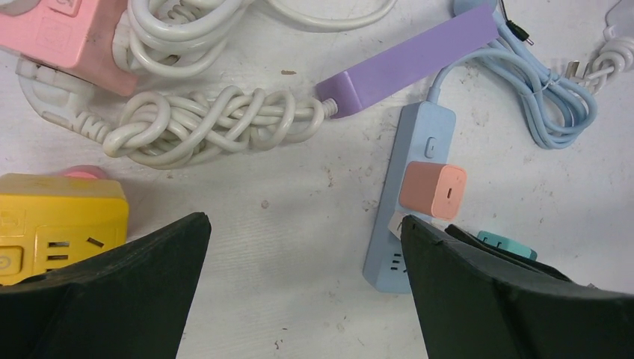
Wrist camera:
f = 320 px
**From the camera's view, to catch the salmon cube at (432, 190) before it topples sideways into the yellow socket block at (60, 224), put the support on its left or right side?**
left

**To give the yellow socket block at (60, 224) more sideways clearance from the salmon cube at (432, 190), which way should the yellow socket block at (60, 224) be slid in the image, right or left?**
left

